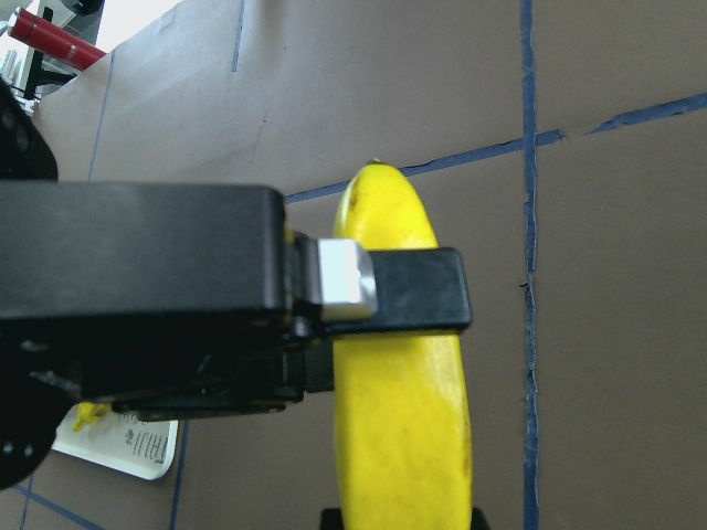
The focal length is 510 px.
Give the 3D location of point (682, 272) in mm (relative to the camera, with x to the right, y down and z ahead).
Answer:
(198, 5, 309)

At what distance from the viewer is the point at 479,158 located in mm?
416

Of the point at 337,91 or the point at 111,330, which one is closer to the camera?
the point at 111,330

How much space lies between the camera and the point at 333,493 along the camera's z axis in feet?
1.43

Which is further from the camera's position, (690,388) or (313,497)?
(313,497)

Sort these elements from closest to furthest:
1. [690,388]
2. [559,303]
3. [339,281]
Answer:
1. [339,281]
2. [690,388]
3. [559,303]

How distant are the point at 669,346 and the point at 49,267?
329mm

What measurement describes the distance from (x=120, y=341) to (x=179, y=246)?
0.02 meters

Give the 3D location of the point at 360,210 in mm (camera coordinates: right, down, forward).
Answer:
(2, -14, 137)

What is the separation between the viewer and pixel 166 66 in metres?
0.82

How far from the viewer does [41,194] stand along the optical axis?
3.41 inches

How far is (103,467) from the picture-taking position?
673mm

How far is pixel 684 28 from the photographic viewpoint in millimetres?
338

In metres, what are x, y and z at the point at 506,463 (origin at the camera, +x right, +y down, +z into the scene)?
(0.104, 0.137, 0.350)

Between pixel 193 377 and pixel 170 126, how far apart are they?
0.73m

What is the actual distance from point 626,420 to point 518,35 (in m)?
0.30

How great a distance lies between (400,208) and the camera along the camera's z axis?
0.453ft

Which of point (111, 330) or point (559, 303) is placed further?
point (559, 303)

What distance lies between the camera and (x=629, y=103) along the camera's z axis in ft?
1.15

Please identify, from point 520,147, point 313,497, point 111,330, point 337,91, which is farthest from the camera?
point 337,91

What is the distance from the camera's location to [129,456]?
0.64m

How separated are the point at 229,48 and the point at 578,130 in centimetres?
51.5

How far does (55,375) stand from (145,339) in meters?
0.03
